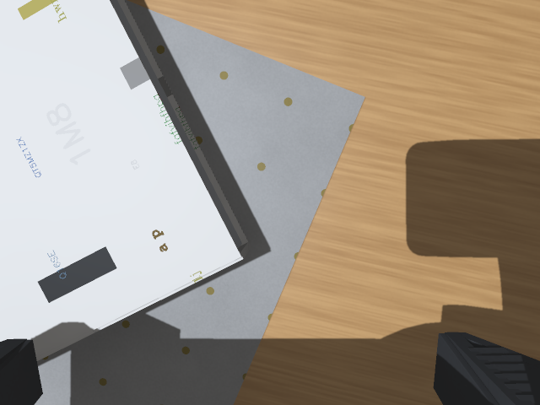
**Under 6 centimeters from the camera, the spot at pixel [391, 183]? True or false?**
false

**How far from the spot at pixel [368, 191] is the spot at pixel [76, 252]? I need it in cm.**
It's about 9.1 centimeters.

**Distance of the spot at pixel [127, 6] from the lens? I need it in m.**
0.127 meters, roughly.

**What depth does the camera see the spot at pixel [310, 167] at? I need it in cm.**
12.7 centimeters from the camera.

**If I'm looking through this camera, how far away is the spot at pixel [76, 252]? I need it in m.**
0.112 meters, roughly.

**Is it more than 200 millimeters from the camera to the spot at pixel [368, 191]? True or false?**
false

